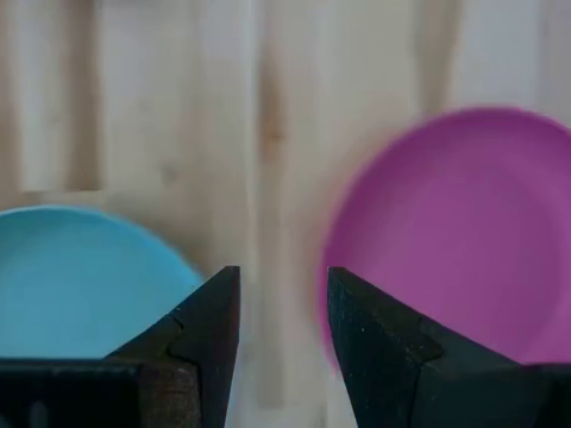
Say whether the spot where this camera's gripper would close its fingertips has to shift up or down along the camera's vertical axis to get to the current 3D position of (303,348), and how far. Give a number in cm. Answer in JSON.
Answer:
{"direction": "down", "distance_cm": 6.5}

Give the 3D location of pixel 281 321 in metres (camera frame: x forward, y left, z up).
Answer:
(0.238, 0.003, -0.066)

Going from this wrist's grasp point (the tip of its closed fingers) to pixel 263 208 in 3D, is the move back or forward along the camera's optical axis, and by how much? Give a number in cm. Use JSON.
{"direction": "forward", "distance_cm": 11.9}

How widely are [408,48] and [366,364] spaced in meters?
0.212

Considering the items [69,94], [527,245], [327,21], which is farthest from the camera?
[527,245]

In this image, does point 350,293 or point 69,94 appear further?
point 69,94

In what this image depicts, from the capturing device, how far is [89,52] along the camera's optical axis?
20.3 cm

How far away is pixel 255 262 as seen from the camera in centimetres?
23.1

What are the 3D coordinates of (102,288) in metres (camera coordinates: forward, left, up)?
(0.213, 0.105, -0.043)

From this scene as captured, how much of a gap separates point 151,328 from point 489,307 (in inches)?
9.94

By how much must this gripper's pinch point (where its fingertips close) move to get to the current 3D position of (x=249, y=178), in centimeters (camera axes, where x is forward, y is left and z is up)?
(11.6, 2.2, 4.1)

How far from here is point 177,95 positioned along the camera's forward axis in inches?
8.42

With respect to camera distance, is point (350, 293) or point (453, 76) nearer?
point (350, 293)

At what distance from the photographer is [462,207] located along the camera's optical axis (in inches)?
9.84

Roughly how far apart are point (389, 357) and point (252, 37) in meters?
0.199

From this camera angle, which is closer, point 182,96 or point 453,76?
point 182,96

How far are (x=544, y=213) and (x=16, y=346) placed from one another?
1.093 ft

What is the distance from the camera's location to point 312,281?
0.239 metres

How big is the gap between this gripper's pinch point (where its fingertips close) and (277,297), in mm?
130

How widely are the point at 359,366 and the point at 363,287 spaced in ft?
0.058

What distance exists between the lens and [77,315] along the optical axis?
21.2 cm

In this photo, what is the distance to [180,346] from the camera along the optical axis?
0.199 ft

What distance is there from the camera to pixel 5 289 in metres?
0.202

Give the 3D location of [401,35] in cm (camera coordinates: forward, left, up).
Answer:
(23.6, -6.9, 10.7)

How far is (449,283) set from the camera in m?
0.254

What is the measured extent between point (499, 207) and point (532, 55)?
9.7cm

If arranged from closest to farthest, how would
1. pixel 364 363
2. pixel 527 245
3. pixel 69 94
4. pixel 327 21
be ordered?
1. pixel 364 363
2. pixel 69 94
3. pixel 327 21
4. pixel 527 245
